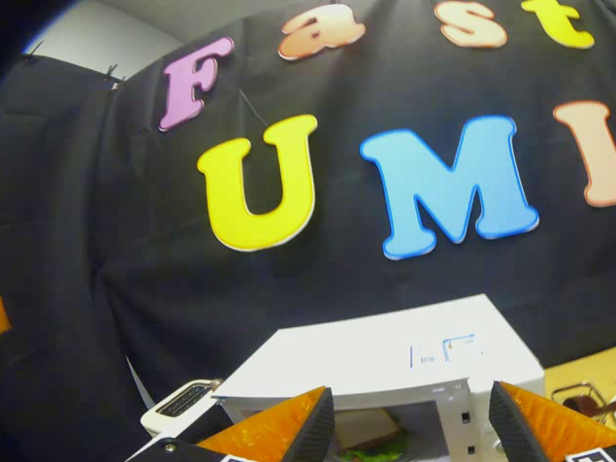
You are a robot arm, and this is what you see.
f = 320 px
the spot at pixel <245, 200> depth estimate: 715 millimetres
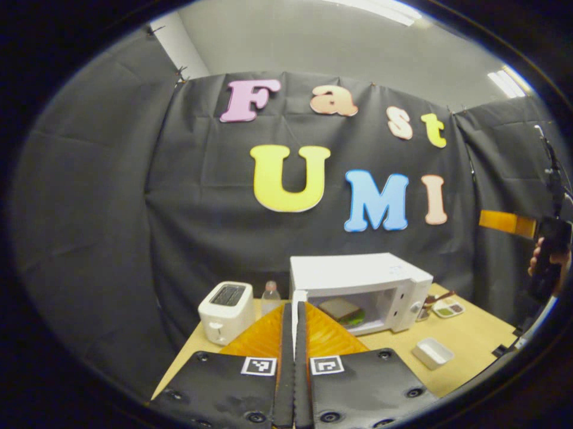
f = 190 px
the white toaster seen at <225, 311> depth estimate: 436 millimetres
